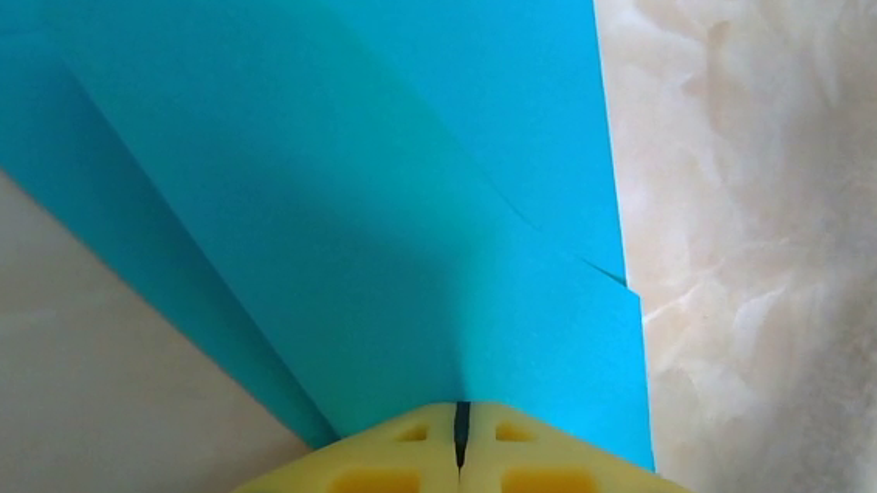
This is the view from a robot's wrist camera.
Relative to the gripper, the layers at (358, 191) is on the left.
